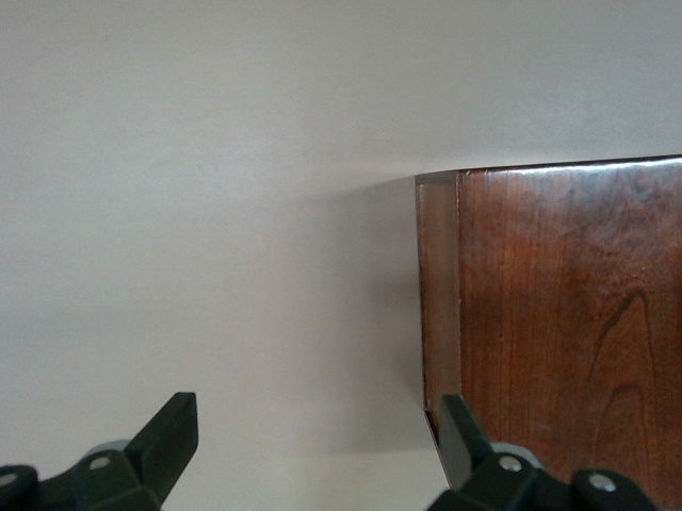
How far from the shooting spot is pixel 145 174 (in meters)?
0.553

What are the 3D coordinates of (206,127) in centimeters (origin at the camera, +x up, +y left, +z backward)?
(17.5, 18.2, -54.2)

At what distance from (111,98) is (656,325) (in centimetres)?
66.7

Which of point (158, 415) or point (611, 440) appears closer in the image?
point (158, 415)

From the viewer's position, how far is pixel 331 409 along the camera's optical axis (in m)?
0.610

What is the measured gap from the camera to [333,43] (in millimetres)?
524

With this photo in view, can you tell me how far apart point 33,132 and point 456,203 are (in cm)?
55.7

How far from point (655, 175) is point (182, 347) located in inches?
23.19

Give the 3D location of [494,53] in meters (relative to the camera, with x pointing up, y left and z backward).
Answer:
(0.265, -0.193, -0.525)

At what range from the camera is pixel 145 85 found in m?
0.533

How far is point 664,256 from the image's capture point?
355 millimetres

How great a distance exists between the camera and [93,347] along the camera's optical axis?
595 millimetres

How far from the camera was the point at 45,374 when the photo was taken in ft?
1.975

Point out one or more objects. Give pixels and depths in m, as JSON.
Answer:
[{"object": "box", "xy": [565, 319], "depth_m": 0.366}]

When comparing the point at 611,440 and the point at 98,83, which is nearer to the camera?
the point at 611,440

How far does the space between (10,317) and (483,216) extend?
0.654 m

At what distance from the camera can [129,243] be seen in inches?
22.40

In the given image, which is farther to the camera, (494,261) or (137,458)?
(494,261)
